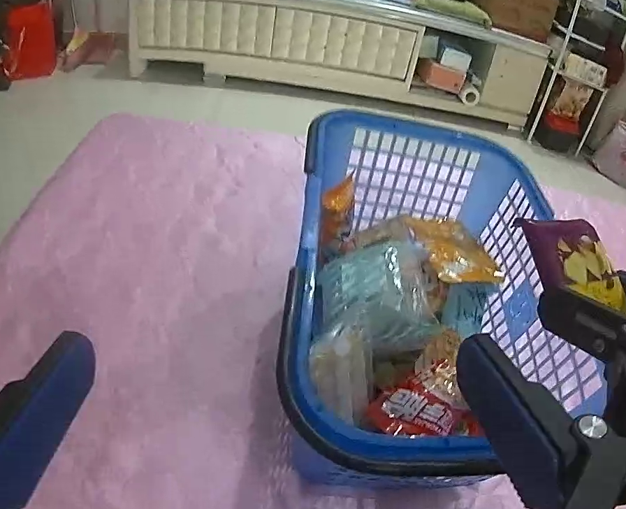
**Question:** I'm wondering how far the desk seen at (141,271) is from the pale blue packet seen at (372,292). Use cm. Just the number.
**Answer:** 19.3

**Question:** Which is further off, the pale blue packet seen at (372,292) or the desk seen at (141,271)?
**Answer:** desk

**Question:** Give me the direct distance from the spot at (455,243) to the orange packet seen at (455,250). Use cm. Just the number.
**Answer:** 1.2

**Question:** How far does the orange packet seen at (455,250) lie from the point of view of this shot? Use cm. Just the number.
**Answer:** 32.4

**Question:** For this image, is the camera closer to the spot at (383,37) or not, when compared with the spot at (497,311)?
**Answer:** no

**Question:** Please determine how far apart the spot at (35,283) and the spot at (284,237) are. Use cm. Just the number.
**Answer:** 22.8

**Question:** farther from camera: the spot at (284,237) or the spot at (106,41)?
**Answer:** spot at (106,41)

